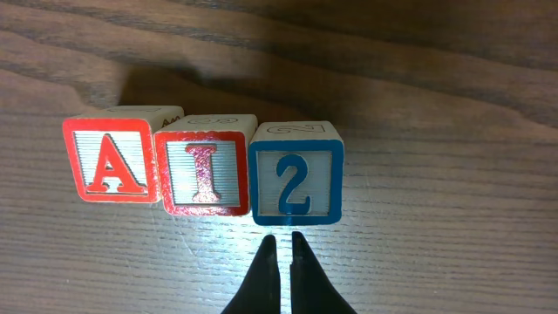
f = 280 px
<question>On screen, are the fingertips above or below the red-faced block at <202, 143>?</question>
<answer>The fingertips appear below the red-faced block at <202, 143> in the picture.</answer>
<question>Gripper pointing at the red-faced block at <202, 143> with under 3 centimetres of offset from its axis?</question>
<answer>no</answer>
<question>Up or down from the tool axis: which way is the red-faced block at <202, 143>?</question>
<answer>It's up in the gripper's frame.</answer>
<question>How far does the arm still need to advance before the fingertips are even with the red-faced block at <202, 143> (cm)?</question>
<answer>About 1.0 centimetres, forward only.</answer>
